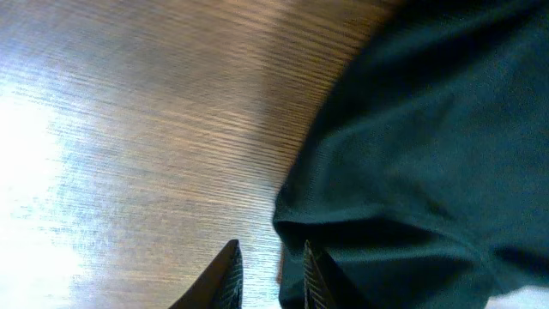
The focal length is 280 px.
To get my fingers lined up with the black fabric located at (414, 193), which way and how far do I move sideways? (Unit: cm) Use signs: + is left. -7.5
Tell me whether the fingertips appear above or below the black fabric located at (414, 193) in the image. below
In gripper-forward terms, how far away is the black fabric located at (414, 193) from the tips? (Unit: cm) 5.3
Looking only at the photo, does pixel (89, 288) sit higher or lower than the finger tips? lower
